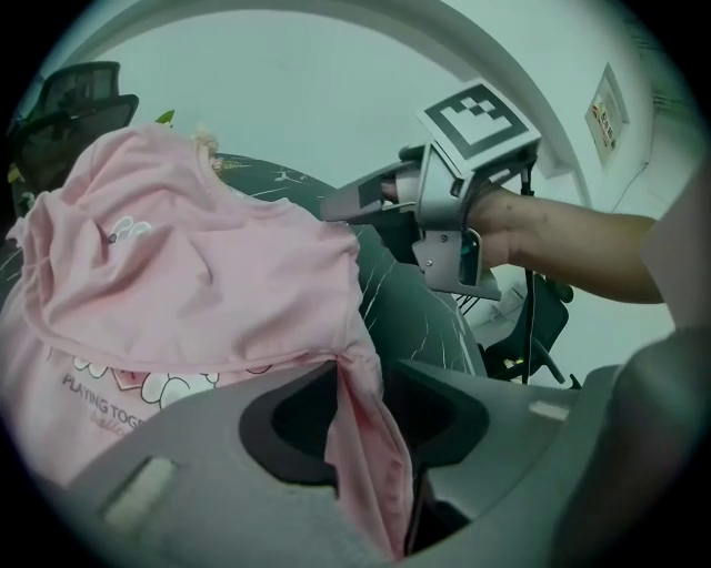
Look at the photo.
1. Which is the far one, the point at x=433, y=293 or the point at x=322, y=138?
It's the point at x=322, y=138.
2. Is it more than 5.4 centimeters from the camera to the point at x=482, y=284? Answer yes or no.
yes
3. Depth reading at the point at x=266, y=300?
Close to 11.0 centimeters.
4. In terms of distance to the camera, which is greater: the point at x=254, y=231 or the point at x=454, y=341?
The point at x=454, y=341, it's more distant.
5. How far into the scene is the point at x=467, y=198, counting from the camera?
8.6 centimeters or so.
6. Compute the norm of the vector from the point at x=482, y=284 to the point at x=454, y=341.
I get 12.6 centimeters.
